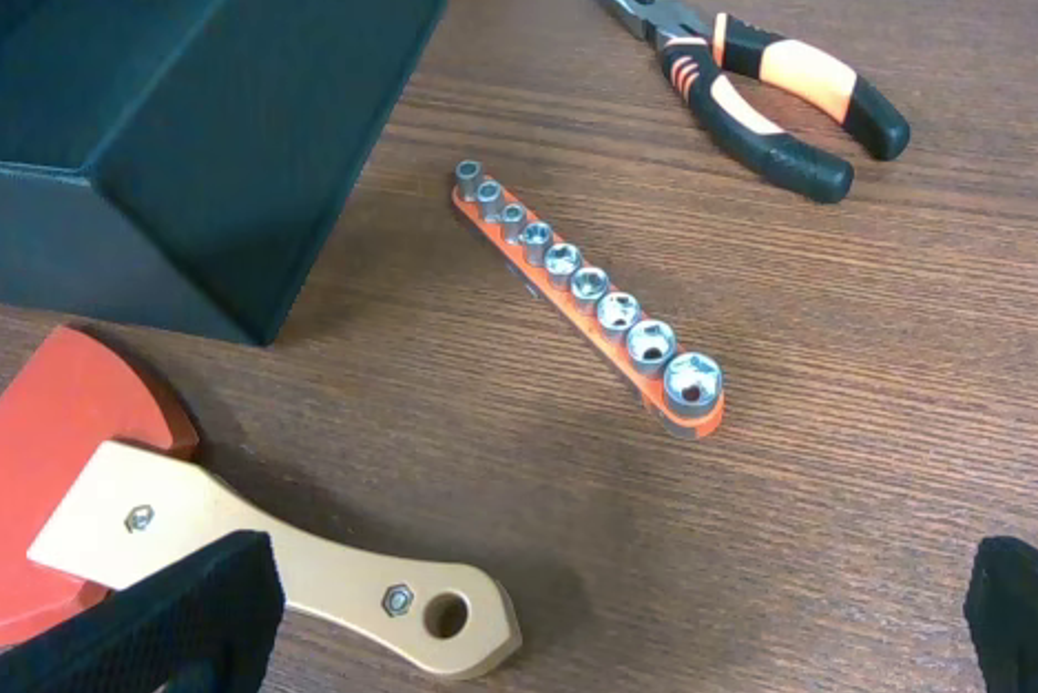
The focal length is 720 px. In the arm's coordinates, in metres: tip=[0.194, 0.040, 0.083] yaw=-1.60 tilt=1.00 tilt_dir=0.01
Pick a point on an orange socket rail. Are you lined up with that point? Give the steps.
Orange socket rail: at (684, 426)
Spot straight below the gripper: (644, 662)
Error right in the picture ≈ 0.011 m
Error up in the picture ≈ 0.058 m
Picture right, in the arm's axes = (cos(yaw), sin(yaw)) = (cos(-1.60), sin(-1.60)) = (-0.029, -1.000)
Picture up, in the arm's axes = (-sin(yaw), cos(yaw)) = (1.000, -0.029)
Move = error right × picture right + error up × picture up = 0.011 × (-0.029, -1.000) + 0.058 × (1.000, -0.029) = (0.058, -0.013) m
Goal = tip + move = (0.194, 0.040) + (0.058, -0.013) = (0.252, 0.027) m
Length of the move = √(0.058² + (-0.013)²) = 0.059 m
Lined up (within 0.02 m)? 0.059 ≥ 0.02, so no
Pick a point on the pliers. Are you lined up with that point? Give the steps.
Pliers: at (700, 47)
Spot straight below the gripper: (644, 662)
Error right in the picture ≈ 0.023 m
Error up in the picture ≈ 0.207 m
Picture right, in the arm's axes = (cos(yaw), sin(yaw)) = (cos(-1.60), sin(-1.60)) = (-0.029, -1.000)
Picture up, in the arm's axes = (-sin(yaw), cos(yaw)) = (1.000, -0.029)
Move = error right × picture right + error up × picture up = 0.023 × (-0.029, -1.000) + 0.207 × (1.000, -0.029) = (0.206, -0.029) m
Goal = tip + move = (0.194, 0.040) + (0.206, -0.029) = (0.400, 0.011) m
Length of the move = √(0.206² + (-0.029)²) = 0.208 m
Lined up (within 0.02 m)? 0.208 ≥ 0.02, so no
